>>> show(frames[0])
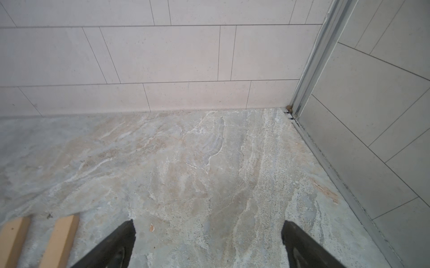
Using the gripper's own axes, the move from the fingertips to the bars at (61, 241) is 214 mm to the left, 132 mm down and 79 mm forward.
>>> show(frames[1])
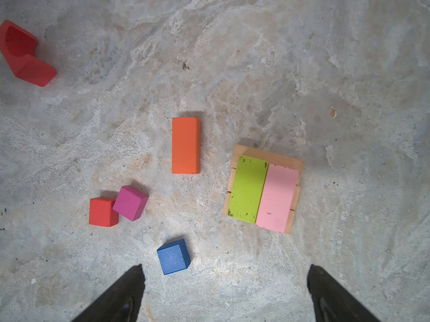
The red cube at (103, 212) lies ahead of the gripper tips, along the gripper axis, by 119 mm.
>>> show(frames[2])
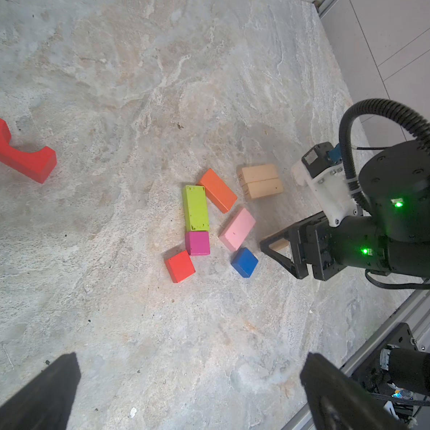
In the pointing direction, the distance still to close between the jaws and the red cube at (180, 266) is 192 mm.
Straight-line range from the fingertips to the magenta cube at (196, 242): 231 mm.
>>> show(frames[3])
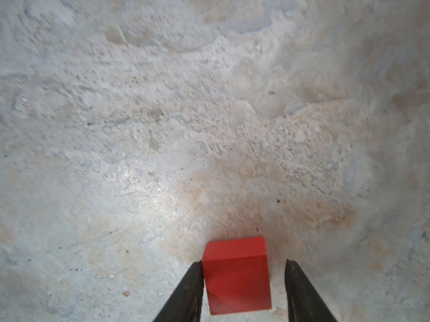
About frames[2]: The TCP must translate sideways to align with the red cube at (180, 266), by 10 mm to the left.
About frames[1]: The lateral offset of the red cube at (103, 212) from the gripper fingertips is 148 mm to the left.
